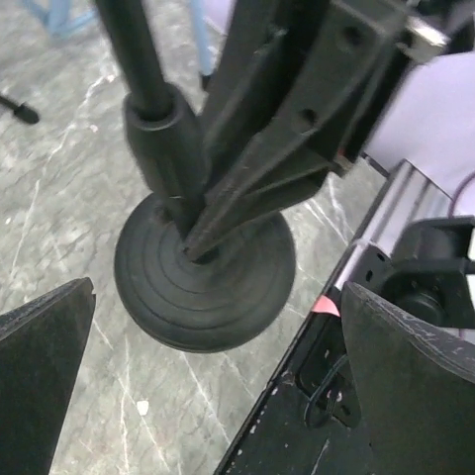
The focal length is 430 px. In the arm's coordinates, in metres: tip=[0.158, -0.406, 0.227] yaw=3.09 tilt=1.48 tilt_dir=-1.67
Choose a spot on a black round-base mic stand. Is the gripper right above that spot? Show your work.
Black round-base mic stand: at (204, 304)
Going straight down, the gripper lands at: (102, 406)
Error right in the picture ≈ 0.026 m
Error up in the picture ≈ 0.033 m
Picture right, in the arm's axes = (cos(yaw), sin(yaw)) = (cos(3.09), sin(3.09)) = (-0.999, 0.052)
Picture up, in the arm's axes = (-sin(yaw), cos(yaw)) = (-0.052, -0.999)
Move = error right · picture right + error up · picture up = 0.026 · (-0.999, 0.052) + 0.033 · (-0.052, -0.999) = (-0.028, -0.032) m
New position = tip + move = (0.158, -0.406) + (-0.028, -0.032) = (0.130, -0.438) m
Distance to move = √((-0.028)² + (-0.032)²) = 0.043 m
Lined up (within 0.02 m)? 0.043 ≥ 0.02, so no
